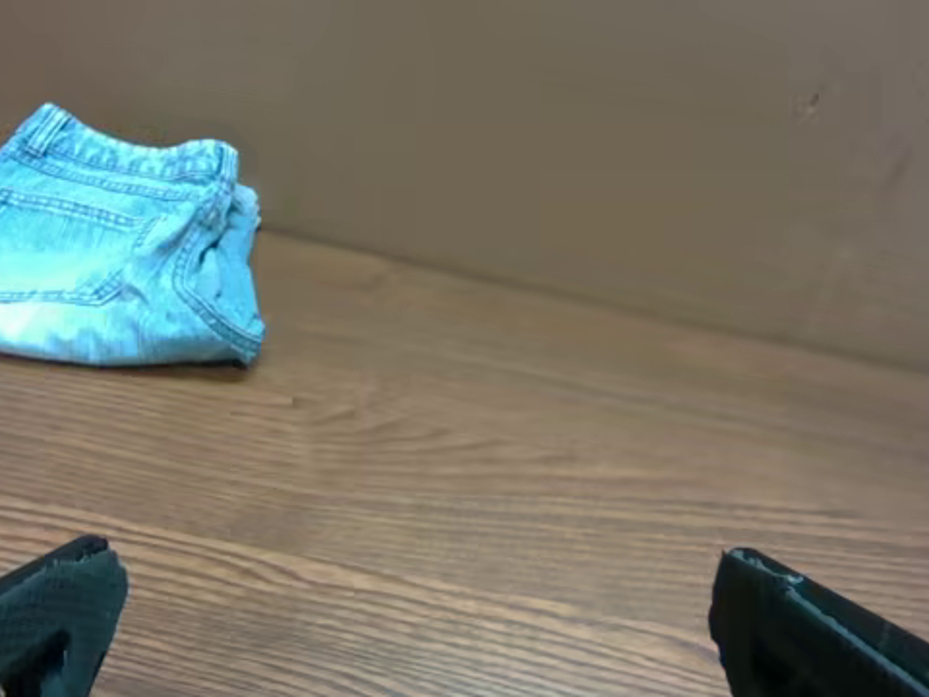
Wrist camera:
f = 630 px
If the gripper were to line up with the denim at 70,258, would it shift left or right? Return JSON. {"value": "left"}
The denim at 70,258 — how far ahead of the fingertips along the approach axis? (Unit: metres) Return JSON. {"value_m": 0.352}
